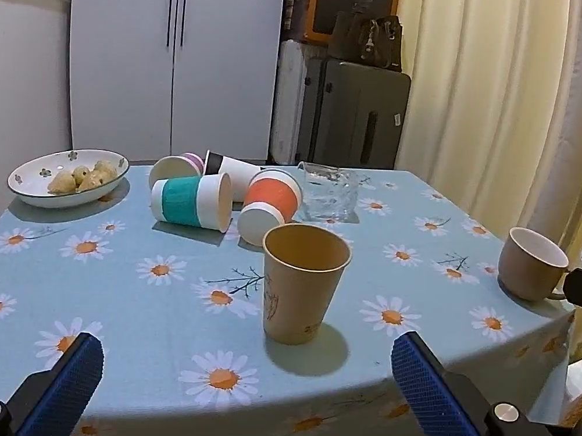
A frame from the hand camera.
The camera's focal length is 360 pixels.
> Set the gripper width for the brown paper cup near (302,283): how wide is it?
Somewhere near 5.8 centimeters.
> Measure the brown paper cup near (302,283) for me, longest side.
Maybe 10.2 centimeters.
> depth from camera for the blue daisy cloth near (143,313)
Depth: 32.0 centimeters.
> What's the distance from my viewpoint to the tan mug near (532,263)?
Estimated at 34.1 centimeters.
